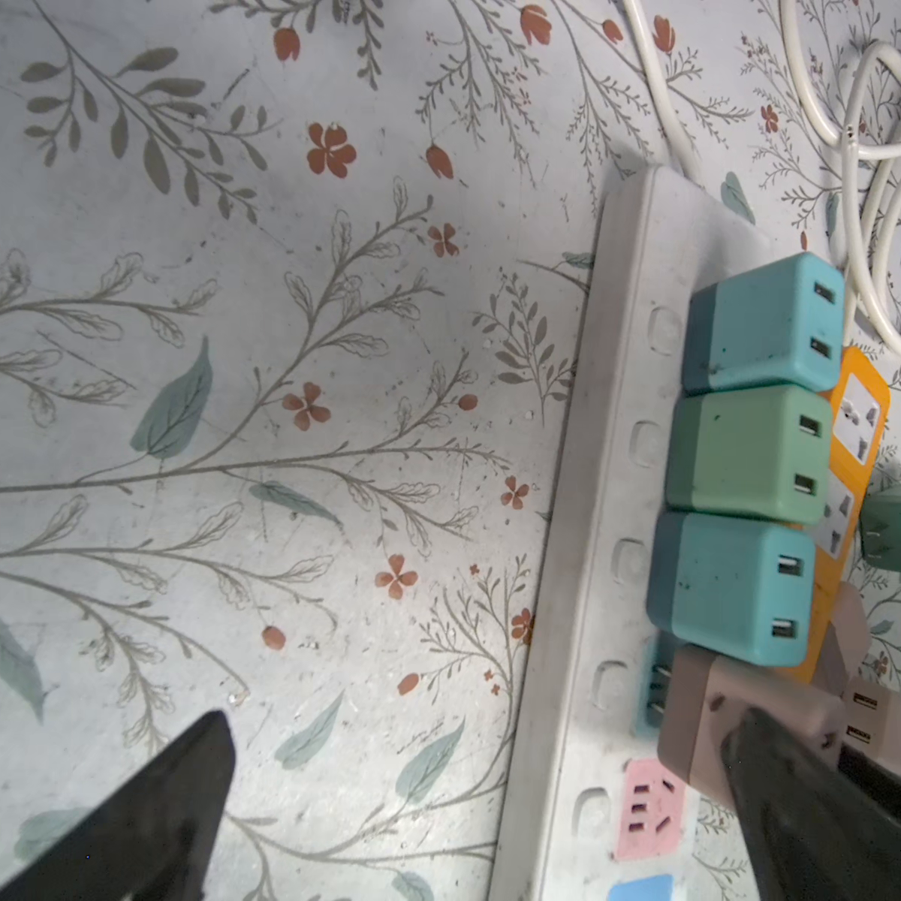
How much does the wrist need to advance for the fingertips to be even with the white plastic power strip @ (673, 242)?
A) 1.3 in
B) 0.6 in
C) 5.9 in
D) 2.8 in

C)

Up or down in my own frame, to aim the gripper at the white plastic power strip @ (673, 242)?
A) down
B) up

B)

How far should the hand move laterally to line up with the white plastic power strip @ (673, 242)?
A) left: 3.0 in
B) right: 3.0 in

B)

